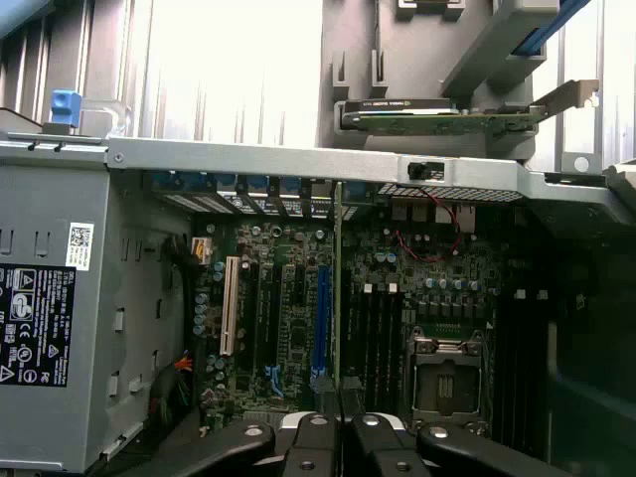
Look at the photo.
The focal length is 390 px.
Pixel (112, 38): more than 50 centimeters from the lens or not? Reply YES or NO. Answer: NO.
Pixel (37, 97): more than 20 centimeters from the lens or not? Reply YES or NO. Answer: YES.
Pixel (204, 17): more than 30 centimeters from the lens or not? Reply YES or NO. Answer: YES.
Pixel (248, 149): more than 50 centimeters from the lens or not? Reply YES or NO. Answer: NO.
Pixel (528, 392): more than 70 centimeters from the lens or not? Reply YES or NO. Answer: NO.
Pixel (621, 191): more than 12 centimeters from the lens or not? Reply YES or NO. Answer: YES.
